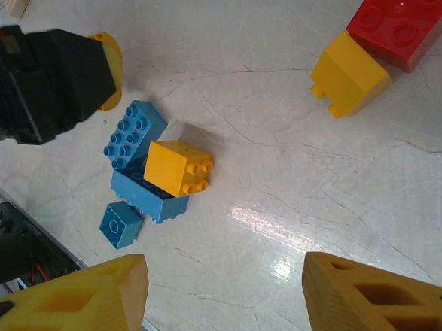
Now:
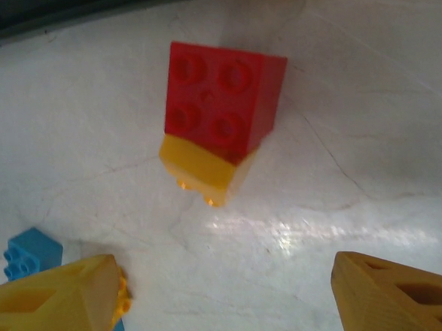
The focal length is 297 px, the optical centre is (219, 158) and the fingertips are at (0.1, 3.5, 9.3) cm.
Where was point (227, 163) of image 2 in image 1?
[383, 69]
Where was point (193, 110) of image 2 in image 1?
[384, 14]
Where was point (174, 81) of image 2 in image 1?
out of view
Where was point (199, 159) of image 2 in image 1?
[360, 60]
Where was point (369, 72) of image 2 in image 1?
out of view
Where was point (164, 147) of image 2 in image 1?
[333, 44]
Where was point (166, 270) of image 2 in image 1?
[253, 167]
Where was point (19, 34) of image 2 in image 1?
out of view
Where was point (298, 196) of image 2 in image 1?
[406, 132]
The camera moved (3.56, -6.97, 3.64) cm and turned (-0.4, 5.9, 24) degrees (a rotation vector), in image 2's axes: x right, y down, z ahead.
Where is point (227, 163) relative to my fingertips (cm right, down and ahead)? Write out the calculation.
In image 1: (383, 69)
Lens distortion: small
Corrected for the turn = (383, 69) rotated by (0.4, -5.9, -24) degrees = (299, 20)
Parallax in y = 20 − 163 = -143 px
Pixels from centre = 20 − 158 = -138 px
Depth = (focal length × move down − pixels from centre × move ahead) / parallax = (297 × (-6.97) − (-138) × 3.64) / (-143) = (-2070.09 − (-502.32)) / (-143) = -1567.77 / (-143) = 11.0 cm
Right of the camera = (x − centre x) × depth / focal length = (227 − 219) × 11.0 / 297 = 0.3 cm
Down from the camera = (y − centre y) × depth / focal length = (163 − 158) × 11.0 / 297 = 0.2 cm
Offset = (right, down, depth) − fingertips = (0.3, 0.2, 11.0) − (0.1, 3.5, 9.3) = (0.2, -3.3, 1.7) cm
Between the fingers? no
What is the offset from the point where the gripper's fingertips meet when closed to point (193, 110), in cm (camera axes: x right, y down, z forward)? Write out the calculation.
In image 1: (384, 14)
Lens distortion: small
Corrected for the turn = (384, 14) rotated by (0.4, -5.9, -24) degrees = (278, -30)
Parallax in y = -30 − 110 = -140 px
Pixels from centre = -30 − 158 = -188 px
Depth = (focal length × move down − pixels from centre × move ahead) / parallax = (297 × (-6.97) − (-188) × 3.64) / (-140) = (-2070.09 − (-684.32)) / (-140) = -1385.77 / (-140) = 9.9 cm
Right of the camera = (x − centre x) × depth / focal length = (193 − 219) × 9.9 / 297 = -0.9 cm
Down from the camera = (y − centre y) × depth / focal length = (110 − 158) × 9.9 / 297 = -1.6 cm
Offset = (right, down, depth) − fingertips = (-0.9, -1.6, 9.9) − (0.1, 3.5, 9.3) = (-1.0, -5.1, 0.6) cm
Between the fingers? no
